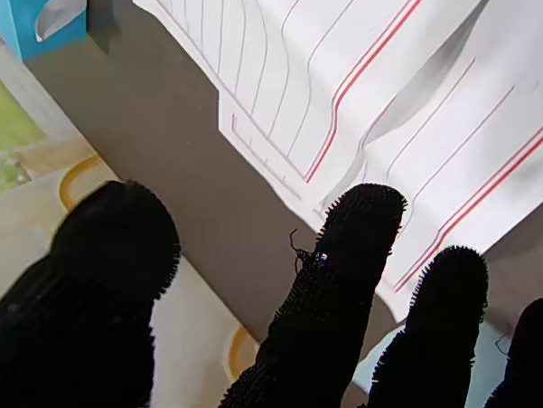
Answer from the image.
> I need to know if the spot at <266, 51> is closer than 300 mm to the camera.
yes
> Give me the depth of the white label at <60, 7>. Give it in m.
0.385
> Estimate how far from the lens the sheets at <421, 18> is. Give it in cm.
16.5
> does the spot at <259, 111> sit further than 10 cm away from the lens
yes
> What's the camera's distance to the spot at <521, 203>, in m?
0.177
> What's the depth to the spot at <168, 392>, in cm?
53.3
